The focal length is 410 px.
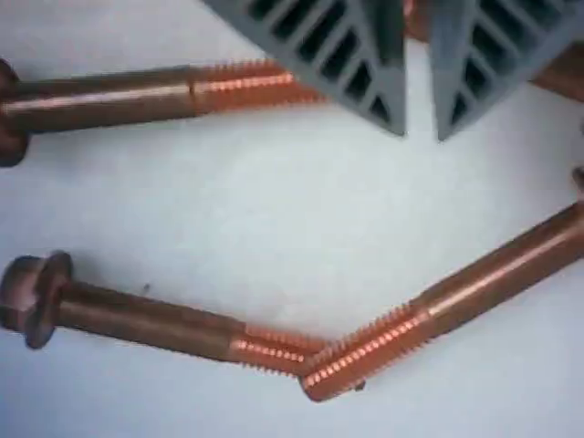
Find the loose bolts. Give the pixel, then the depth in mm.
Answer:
(138, 315), 150 mm

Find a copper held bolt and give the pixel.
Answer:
[557, 75]

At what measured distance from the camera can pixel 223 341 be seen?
0.150m

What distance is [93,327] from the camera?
14.8cm
